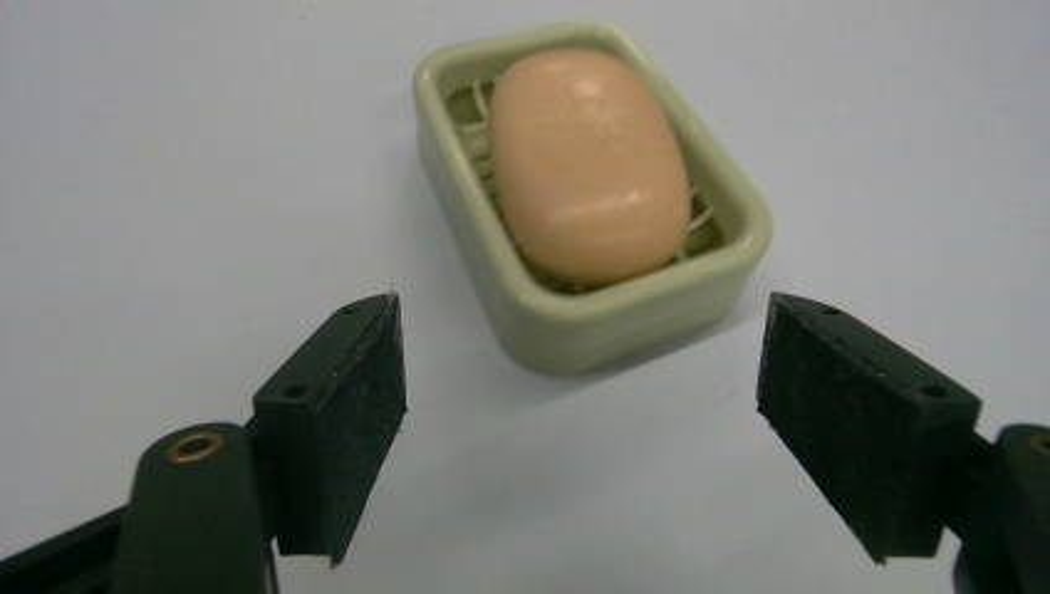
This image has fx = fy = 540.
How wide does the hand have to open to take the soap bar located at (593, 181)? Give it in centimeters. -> 5.4 centimeters
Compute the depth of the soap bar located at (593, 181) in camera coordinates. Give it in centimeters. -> 14.9 centimeters
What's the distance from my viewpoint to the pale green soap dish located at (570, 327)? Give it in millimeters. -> 142 millimeters
